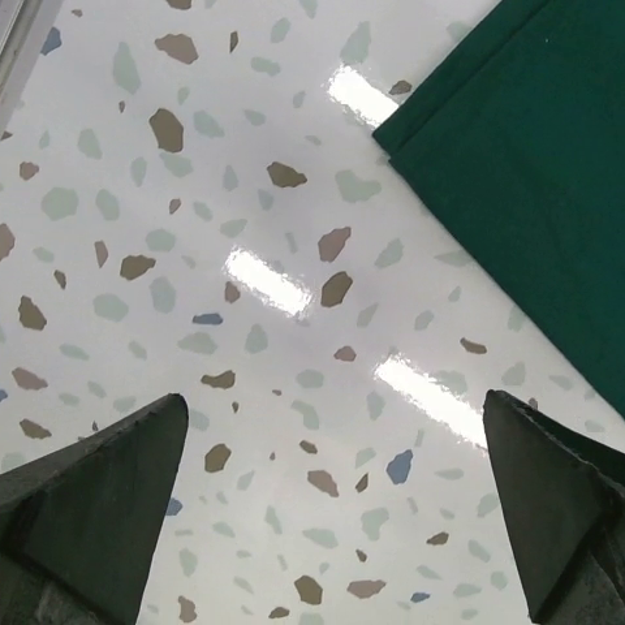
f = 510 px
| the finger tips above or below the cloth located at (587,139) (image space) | below |
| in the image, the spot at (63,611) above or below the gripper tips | below |
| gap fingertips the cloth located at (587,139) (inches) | 6.7 |
